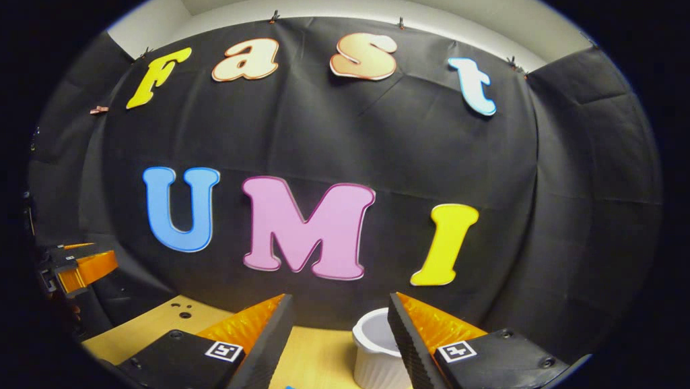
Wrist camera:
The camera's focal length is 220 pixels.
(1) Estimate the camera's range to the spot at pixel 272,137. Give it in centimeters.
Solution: 55.3cm
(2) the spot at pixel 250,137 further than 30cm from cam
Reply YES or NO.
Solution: YES
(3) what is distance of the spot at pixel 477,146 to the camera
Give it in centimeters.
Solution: 59.0cm
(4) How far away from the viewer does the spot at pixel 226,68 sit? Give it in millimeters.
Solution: 504mm
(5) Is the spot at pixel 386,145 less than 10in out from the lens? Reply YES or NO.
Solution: NO
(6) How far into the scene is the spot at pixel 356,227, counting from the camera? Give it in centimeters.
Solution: 58.8cm
